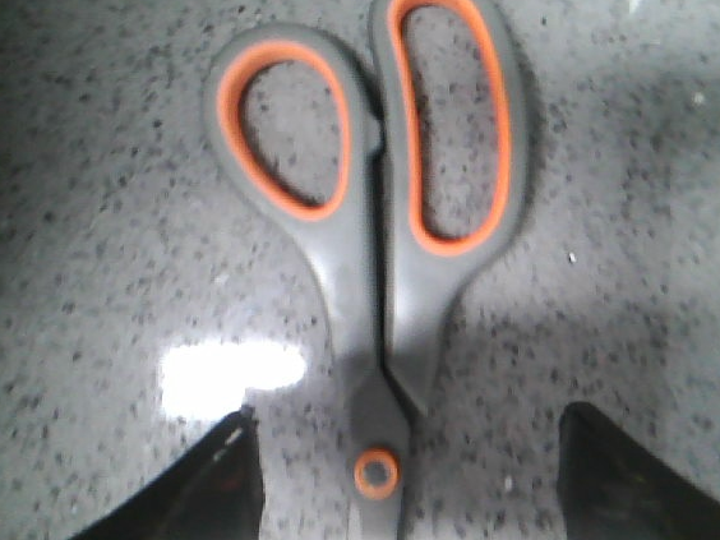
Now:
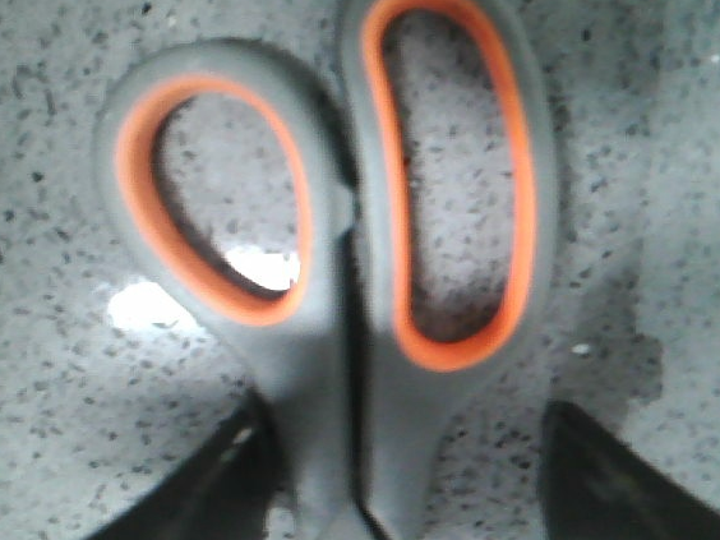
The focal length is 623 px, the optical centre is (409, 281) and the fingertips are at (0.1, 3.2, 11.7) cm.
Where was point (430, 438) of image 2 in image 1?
[437, 311]
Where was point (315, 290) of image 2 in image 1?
[351, 193]
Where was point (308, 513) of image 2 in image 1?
[343, 374]
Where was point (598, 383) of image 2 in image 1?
[569, 282]
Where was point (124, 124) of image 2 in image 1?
[225, 74]
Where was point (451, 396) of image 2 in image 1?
[452, 278]
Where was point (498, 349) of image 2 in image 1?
[487, 239]
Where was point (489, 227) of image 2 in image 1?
[480, 159]
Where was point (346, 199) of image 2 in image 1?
[375, 127]
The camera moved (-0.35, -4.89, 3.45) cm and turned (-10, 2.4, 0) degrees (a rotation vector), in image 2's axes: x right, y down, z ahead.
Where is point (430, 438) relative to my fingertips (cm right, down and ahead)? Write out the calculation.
Same point in image 1: (437, 311)
Lens distortion: small
Without the rotation = (437, 311) rotated by (10, -2.4, 0) degrees = (411, 202)
Disparity in y = 202 − 438 = -236 px
Pixels from centre = 202 − 281 = -79 px
Depth = (focal length × move down − pixels from centre × move ahead) / disparity = (623 × (-4.89) − (-79) × 3.45) / (-236) = (-3046.47 − (-272.55)) / (-236) = -2773.92 / (-236) = 11.8 cm
Right of the camera = (x − centre x) × depth / focal length = (430 − 409) × 11.8 / 623 = 0.4 cm
Down from the camera = (y − centre y) × depth / focal length = (438 − 281) × 11.8 / 623 = 3.0 cm
From the fingertips = (right, down, depth) − fingertips = (0.4, 3.0, 11.8) − (0.1, 3.2, 11.7) = (0.3, -0.2, 0.1) cm
Would the fingertips close on that exact spot? yes
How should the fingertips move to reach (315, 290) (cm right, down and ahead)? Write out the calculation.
Same point in image 1: (351, 193)
Lens distortion: small
Without the rotation = (351, 193) rotated by (10, -2.4, 0) degrees = (322, 77)
Disparity in y = 77 − 290 = -213 px
Pixels from centre = 77 − 281 = -204 px
Depth = (focal length × move down − pixels from centre × move ahead) / disparity = (623 × (-4.89) − (-204) × 3.45) / (-213) = (-3046.47 − (-703.8)) / (-213) = -2342.67 / (-213) = 11.0 cm
Right of the camera = (x − centre x) × depth / focal length = (315 − 409) × 11.0 / 623 = -1.7 cm
Down from the camera = (y − centre y) × depth / focal length = (290 − 281) × 11.0 / 623 = 0.2 cm
From the fingertips = (right, down, depth) − fingertips = (-1.7, 0.2, 11.0) − (0.1, 3.2, 11.7) = (-1.8, -3.0, -0.7) cm
Would the fingertips close on that exact spot? no
